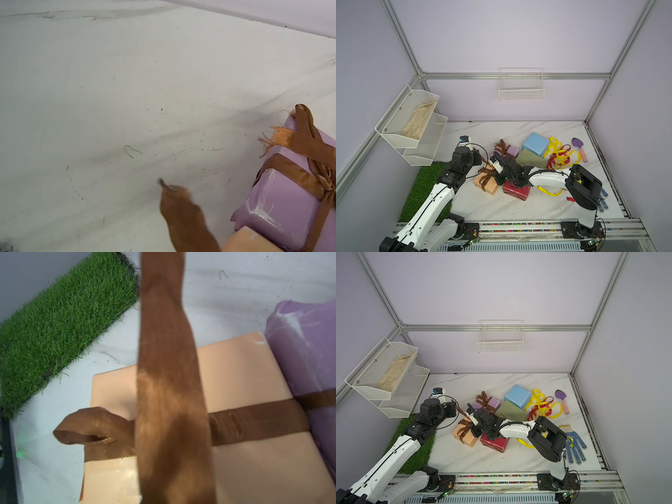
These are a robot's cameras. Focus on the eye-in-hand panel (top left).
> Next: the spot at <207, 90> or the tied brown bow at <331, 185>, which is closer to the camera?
the tied brown bow at <331, 185>
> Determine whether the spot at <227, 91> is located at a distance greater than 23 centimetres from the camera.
yes
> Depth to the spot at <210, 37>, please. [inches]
roughly 17.8 inches
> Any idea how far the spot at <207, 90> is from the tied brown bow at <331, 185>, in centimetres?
roughly 21.9 centimetres
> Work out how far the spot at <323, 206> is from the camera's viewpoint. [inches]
roughly 9.2 inches
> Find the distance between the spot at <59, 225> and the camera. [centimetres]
roughly 30.4 centimetres
